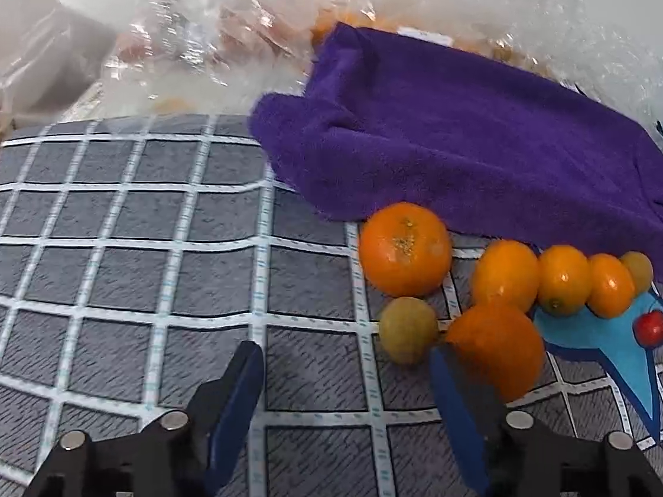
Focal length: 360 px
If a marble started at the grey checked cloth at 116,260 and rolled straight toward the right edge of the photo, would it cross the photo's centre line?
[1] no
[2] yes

[2] yes

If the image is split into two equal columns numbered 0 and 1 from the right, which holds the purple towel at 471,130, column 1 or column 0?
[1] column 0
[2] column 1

[1] column 0

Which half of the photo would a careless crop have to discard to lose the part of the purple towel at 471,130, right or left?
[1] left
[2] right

[2] right

